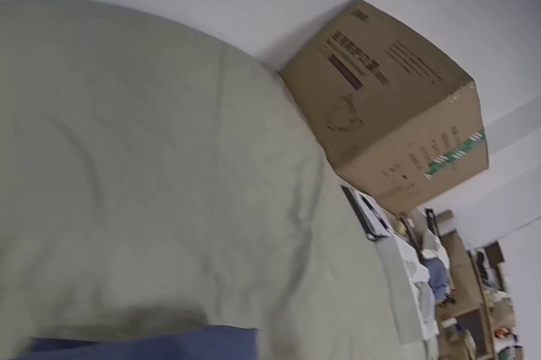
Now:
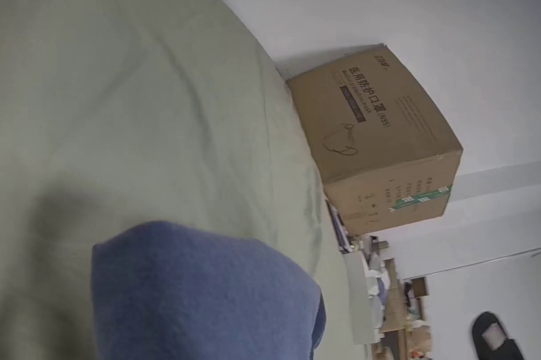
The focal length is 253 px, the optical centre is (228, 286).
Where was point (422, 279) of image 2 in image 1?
[496, 244]
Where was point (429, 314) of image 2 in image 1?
[508, 283]
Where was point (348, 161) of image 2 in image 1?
[357, 136]
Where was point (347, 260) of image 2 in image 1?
[381, 248]
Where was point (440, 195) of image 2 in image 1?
[475, 144]
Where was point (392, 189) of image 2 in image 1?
[417, 153]
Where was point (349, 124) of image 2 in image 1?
[347, 94]
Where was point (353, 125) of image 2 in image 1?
[351, 95]
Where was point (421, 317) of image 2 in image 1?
[501, 288]
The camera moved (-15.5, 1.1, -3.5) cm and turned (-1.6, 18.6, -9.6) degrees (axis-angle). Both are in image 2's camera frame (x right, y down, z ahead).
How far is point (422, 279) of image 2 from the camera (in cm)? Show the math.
Same point in image 1: (496, 244)
Lens distortion: too large to triangulate
Depth by eye ≈ 251.4 cm
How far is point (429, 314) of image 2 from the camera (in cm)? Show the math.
Same point in image 1: (508, 283)
Lens distortion: too large to triangulate
Depth by eye ≈ 244.1 cm
